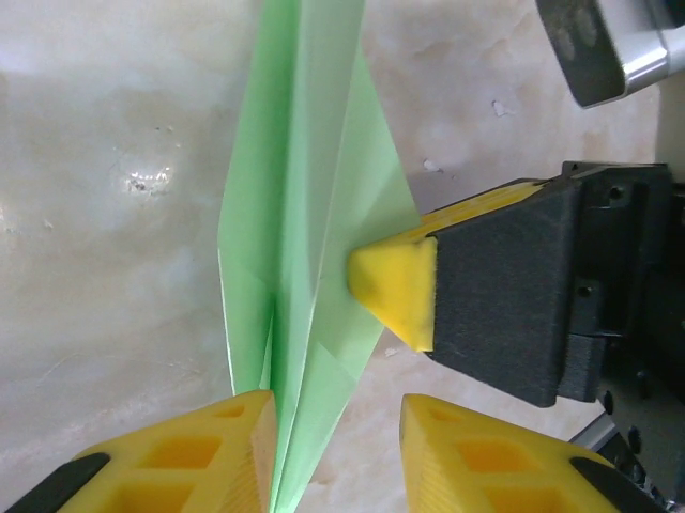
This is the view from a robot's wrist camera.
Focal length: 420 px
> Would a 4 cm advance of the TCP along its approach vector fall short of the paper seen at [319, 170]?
Yes.
